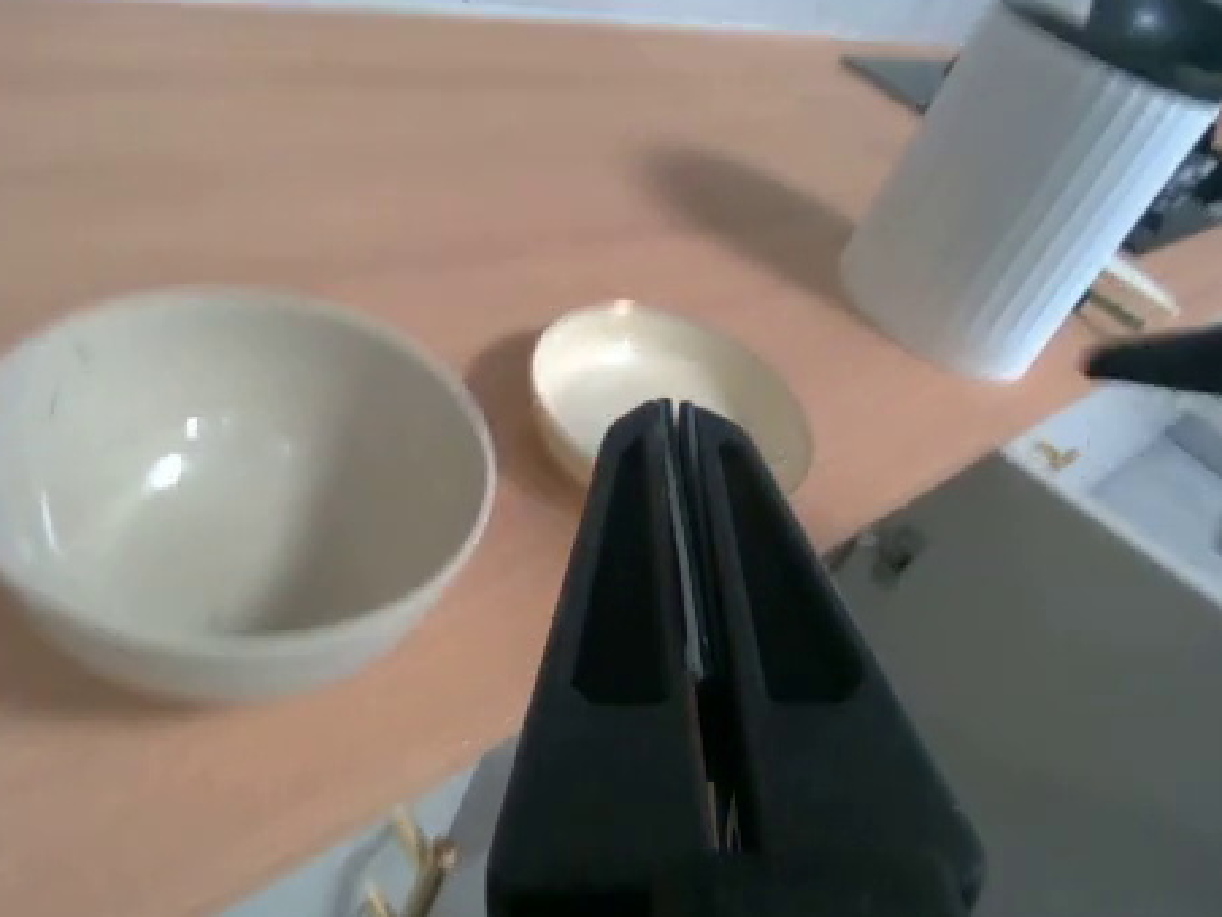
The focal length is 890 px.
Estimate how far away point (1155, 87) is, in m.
0.45
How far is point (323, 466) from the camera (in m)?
0.33
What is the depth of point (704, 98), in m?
0.77
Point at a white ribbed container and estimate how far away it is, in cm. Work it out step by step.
Position in the image: (1012, 182)
Edges: (930, 106), (1116, 250)
Span in pixels = sqrt((1116 - 930)**2 + (250 - 106)**2) = 235 px
Physical span ~ 13.7 cm
Depth = focal length * physical span / span in pixels = 890 * 13.7 / 235 = 51.9 cm
